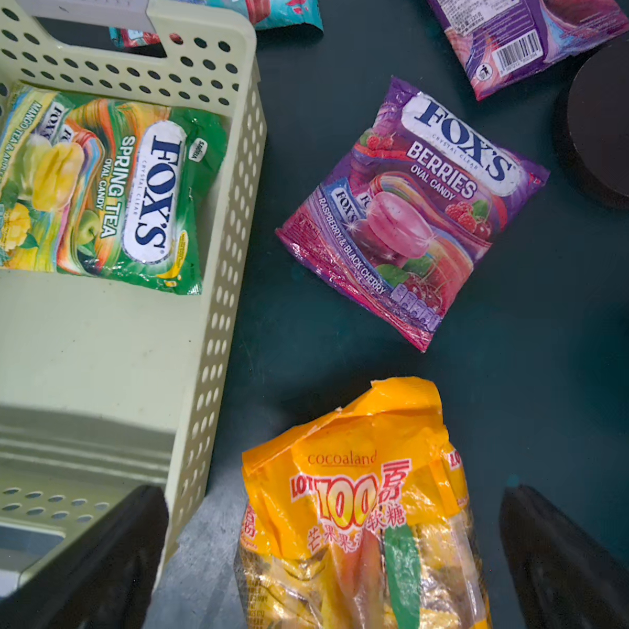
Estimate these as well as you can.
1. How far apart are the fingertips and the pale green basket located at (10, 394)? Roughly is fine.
281 mm
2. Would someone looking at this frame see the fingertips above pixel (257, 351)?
no
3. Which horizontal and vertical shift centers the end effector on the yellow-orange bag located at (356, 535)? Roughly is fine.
right 16 mm, then down 111 mm
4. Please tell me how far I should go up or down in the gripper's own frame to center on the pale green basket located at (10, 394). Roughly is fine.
down 79 mm
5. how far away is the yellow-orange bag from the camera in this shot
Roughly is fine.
201 mm
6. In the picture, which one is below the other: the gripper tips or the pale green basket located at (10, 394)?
the gripper tips
